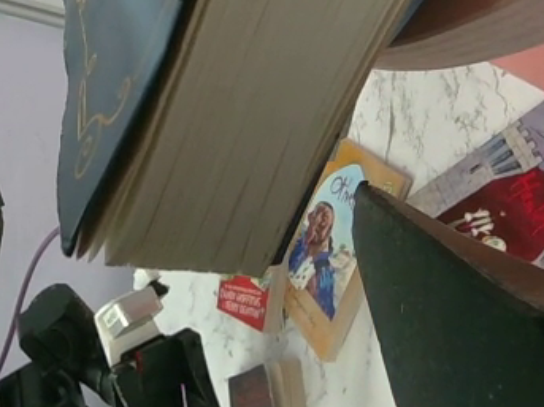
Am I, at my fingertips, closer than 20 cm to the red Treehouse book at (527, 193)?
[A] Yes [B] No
[B] No
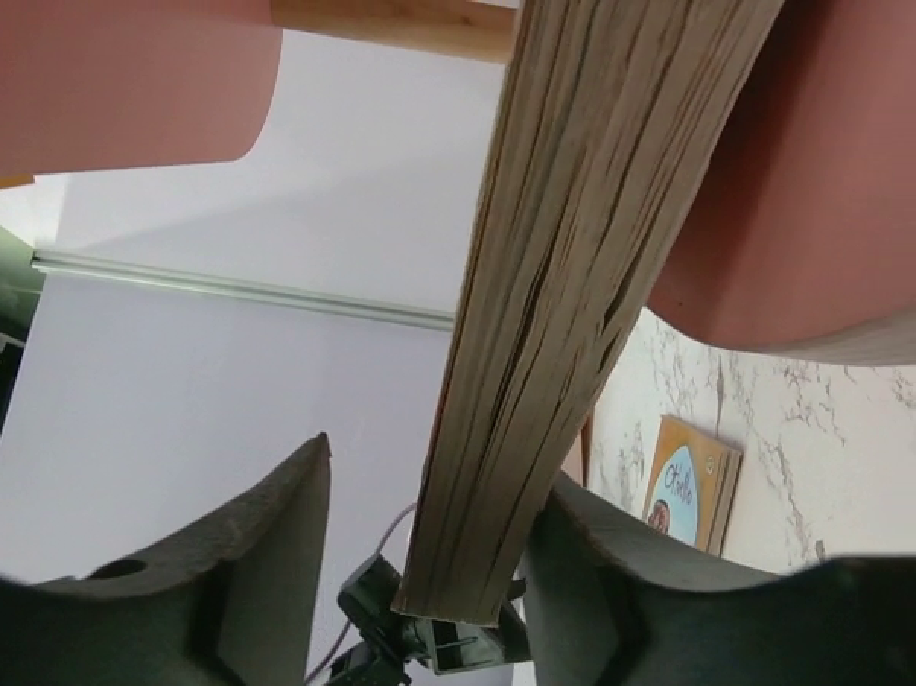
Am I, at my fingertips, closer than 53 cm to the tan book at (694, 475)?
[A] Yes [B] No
[A] Yes
